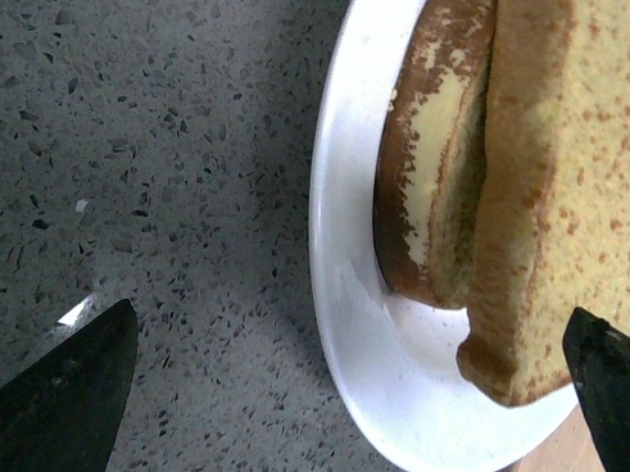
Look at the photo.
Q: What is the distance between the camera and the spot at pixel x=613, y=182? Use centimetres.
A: 12.2
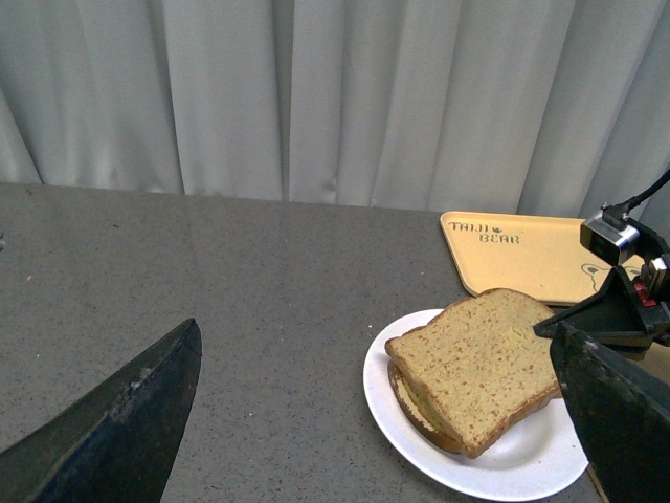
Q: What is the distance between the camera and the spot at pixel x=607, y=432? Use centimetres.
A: 8.1
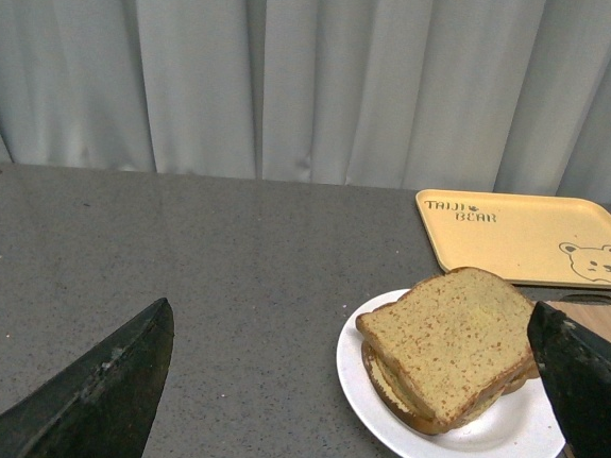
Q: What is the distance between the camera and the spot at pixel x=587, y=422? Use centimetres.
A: 7.9
